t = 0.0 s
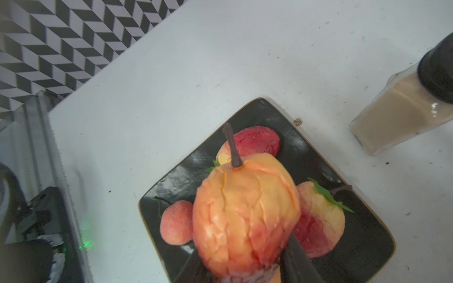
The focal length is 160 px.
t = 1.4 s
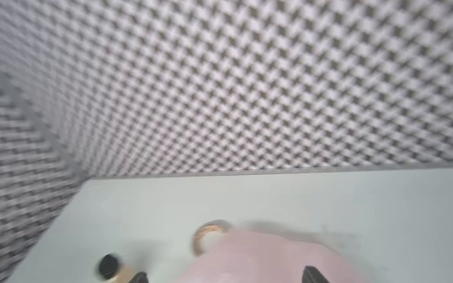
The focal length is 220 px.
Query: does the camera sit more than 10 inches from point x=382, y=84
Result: yep
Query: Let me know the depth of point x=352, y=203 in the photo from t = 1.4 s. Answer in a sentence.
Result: The distance from the camera to point x=352, y=203 in the photo from t = 1.4 s is 19.6 inches.
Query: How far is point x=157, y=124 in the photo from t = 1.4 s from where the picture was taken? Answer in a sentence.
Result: Point x=157, y=124 in the photo from t = 1.4 s is at a depth of 23.9 inches.
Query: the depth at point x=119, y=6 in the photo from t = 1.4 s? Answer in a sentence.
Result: Point x=119, y=6 in the photo from t = 1.4 s lies at roughly 17.5 inches from the camera.
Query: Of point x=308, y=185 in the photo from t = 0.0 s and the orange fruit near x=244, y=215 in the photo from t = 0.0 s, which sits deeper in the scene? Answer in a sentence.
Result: Of point x=308, y=185 in the photo from t = 0.0 s and the orange fruit near x=244, y=215 in the photo from t = 0.0 s, the camera is farther from point x=308, y=185 in the photo from t = 0.0 s.
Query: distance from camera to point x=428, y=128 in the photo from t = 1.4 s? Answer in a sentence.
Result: The distance between the lens and point x=428, y=128 in the photo from t = 1.4 s is 19.4 inches.
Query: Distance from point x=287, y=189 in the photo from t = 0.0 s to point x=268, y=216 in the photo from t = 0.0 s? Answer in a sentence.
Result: The vector from point x=268, y=216 in the photo from t = 0.0 s to point x=287, y=189 in the photo from t = 0.0 s has a length of 0.6 inches.
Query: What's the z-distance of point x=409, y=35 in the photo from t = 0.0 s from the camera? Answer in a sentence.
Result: Point x=409, y=35 in the photo from t = 0.0 s lies at roughly 8.3 inches from the camera.
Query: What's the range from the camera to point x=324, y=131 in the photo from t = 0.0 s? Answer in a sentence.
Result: Point x=324, y=131 in the photo from t = 0.0 s lies at roughly 7.7 inches from the camera.
